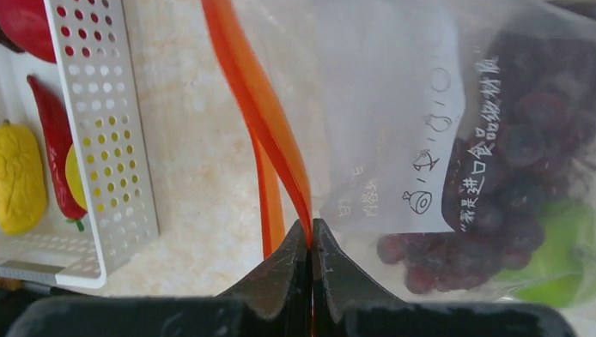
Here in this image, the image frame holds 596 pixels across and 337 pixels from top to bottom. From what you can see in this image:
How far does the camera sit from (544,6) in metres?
0.246

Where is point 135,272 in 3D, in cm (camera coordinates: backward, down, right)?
(-44.1, 12.1, -18.9)

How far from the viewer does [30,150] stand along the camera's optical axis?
0.427 metres

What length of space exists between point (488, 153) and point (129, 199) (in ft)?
1.048

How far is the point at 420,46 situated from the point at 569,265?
0.660 ft

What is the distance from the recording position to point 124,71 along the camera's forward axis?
14.36 inches

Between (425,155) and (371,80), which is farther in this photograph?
(371,80)

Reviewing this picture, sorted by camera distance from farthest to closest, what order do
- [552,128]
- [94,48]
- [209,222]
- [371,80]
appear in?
[209,222] → [94,48] → [371,80] → [552,128]

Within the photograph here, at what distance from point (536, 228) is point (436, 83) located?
0.127m

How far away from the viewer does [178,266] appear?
0.416m

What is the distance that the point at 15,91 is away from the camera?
43.8 centimetres

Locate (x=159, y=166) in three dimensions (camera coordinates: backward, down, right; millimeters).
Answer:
(-393, -2, -143)

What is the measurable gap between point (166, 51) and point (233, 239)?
19.4 centimetres

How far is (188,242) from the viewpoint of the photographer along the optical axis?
0.403 metres

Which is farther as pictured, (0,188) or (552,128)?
(0,188)

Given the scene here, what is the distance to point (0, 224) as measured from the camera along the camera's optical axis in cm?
42.4

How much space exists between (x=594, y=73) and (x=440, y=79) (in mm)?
102

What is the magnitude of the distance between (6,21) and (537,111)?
0.414 m

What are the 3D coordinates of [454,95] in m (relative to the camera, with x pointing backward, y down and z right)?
(-0.260, -0.052, 0.113)

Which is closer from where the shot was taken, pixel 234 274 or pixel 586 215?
pixel 586 215

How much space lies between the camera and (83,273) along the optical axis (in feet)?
1.158

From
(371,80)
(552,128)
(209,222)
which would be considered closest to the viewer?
(552,128)

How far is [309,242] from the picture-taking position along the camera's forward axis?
0.115 m
